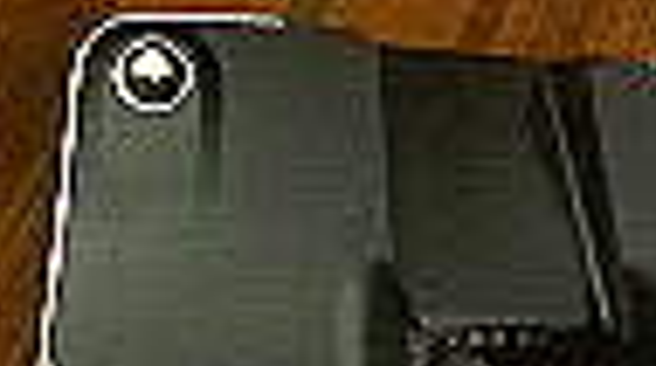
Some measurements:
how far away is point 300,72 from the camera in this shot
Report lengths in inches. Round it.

18 in.

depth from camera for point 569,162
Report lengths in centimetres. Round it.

54 cm.

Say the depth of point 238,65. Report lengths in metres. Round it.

0.46 m.

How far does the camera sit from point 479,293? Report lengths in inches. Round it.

19 in.

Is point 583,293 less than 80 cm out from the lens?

Yes.

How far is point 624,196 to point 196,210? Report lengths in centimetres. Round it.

34 cm.

